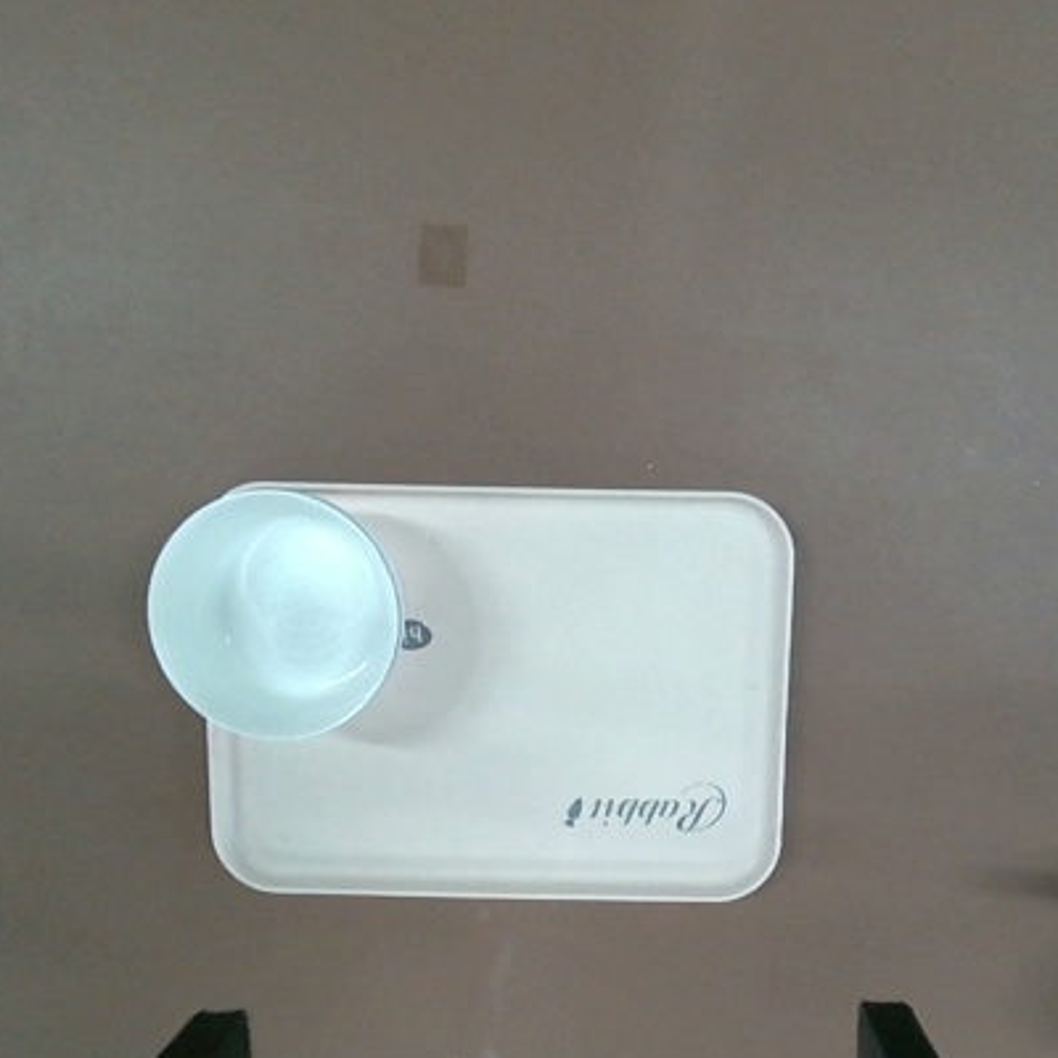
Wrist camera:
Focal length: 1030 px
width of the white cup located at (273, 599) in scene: 11.8 cm.
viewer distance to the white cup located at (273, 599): 52.4 cm.
